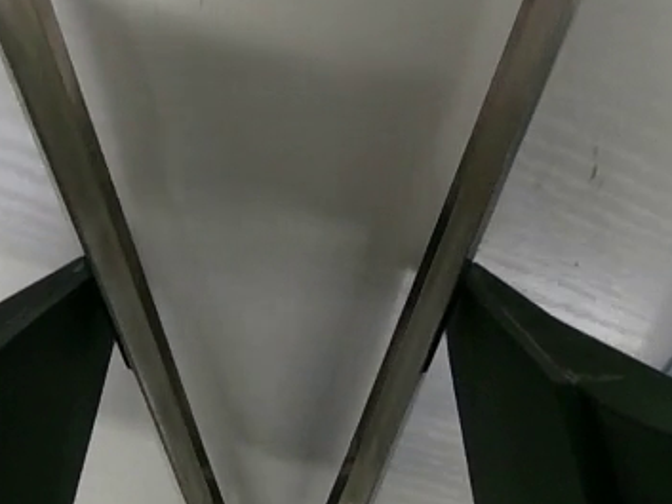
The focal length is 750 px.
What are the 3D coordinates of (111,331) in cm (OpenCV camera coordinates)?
(-4.4, 1.6, 14.7)

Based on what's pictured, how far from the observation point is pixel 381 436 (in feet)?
0.543

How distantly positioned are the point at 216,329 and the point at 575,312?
0.075 m

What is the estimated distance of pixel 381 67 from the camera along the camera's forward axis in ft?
0.431

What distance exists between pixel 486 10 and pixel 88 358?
0.093 m

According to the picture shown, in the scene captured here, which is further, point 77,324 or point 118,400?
point 118,400

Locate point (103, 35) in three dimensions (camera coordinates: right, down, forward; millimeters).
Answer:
(-40, -38, 126)

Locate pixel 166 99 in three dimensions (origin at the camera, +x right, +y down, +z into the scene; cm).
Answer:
(-3.1, -2.8, 13.2)

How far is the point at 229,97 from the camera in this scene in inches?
5.23

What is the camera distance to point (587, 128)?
13.9 cm

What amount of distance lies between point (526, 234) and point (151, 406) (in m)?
0.083

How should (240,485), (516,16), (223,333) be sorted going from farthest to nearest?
(240,485) > (223,333) > (516,16)

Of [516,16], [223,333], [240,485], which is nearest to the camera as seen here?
[516,16]

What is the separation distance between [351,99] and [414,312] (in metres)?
0.045

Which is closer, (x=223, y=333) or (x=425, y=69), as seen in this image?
(x=425, y=69)

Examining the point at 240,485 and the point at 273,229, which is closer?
the point at 273,229

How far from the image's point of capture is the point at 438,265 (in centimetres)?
14.7

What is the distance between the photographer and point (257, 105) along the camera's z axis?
0.439ft

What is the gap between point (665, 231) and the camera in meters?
0.151

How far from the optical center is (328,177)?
0.464 feet

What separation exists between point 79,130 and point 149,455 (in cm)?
8.2

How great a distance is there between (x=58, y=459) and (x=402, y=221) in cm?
7.4

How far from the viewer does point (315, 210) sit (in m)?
0.145
